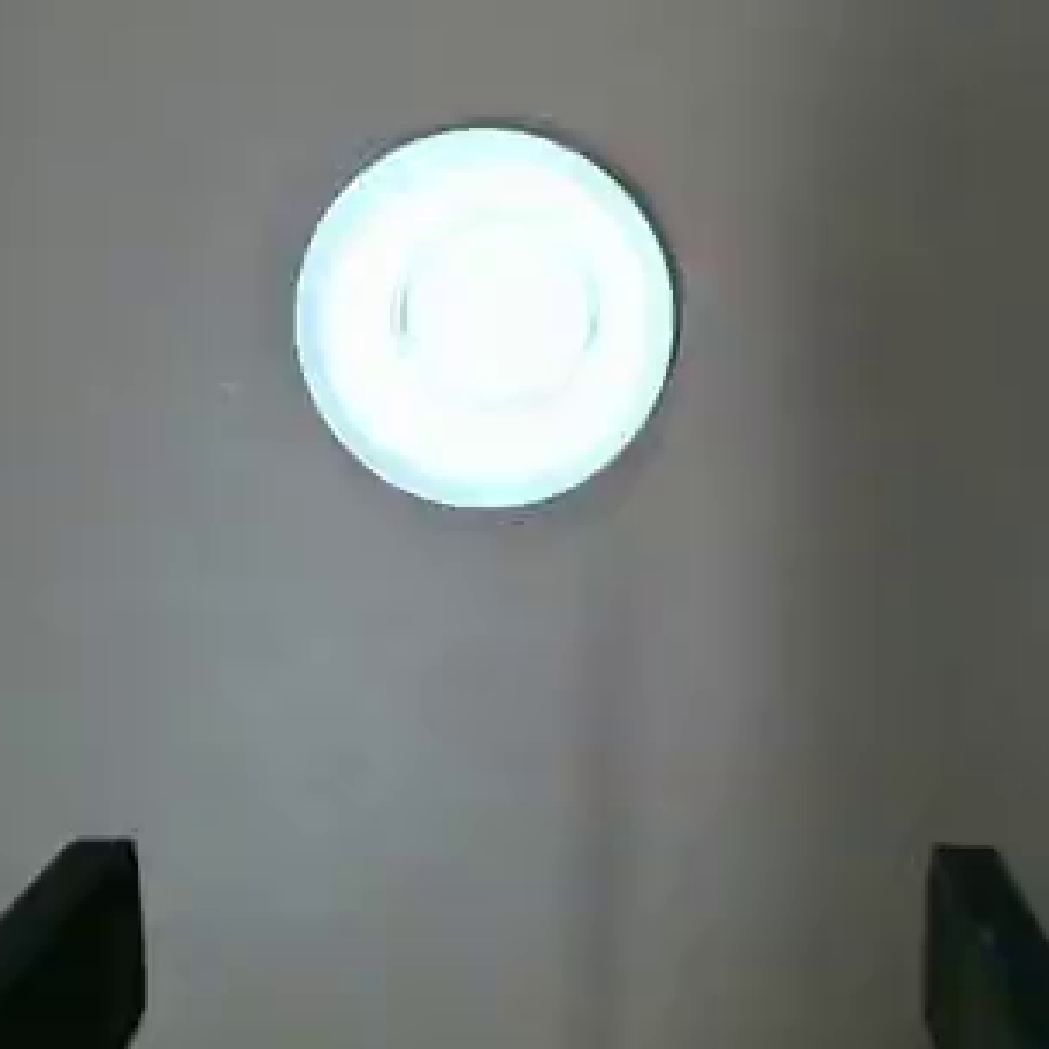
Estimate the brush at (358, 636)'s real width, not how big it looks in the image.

no brush in view

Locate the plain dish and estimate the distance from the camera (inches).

(488, 319), 26.5 inches

